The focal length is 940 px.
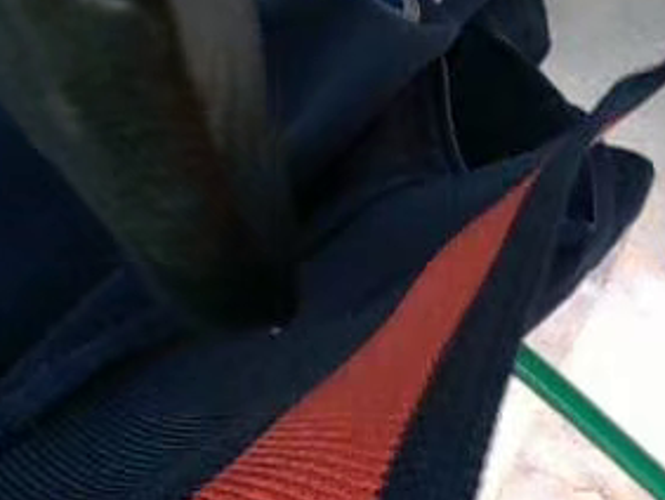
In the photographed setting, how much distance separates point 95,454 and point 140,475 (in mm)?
12

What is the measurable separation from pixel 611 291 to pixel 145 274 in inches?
27.33

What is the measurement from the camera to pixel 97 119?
6.9 centimetres

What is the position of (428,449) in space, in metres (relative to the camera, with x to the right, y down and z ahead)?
(0.008, 0.017, 0.078)

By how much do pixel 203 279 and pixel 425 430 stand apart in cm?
2.7

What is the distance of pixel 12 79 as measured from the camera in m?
0.070

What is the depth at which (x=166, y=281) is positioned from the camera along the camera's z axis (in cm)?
9.2

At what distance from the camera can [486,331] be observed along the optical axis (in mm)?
86

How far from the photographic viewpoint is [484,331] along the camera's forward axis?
0.086 m

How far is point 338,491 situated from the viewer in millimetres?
76

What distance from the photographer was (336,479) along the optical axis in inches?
3.01

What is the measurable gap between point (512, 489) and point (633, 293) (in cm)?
20.7

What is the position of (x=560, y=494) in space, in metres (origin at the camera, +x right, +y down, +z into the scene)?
(0.201, 0.215, 0.801)

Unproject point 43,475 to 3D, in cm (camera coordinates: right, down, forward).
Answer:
(-3.1, 2.4, 10.2)

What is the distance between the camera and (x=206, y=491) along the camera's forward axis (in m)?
0.078

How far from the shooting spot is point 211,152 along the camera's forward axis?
74mm
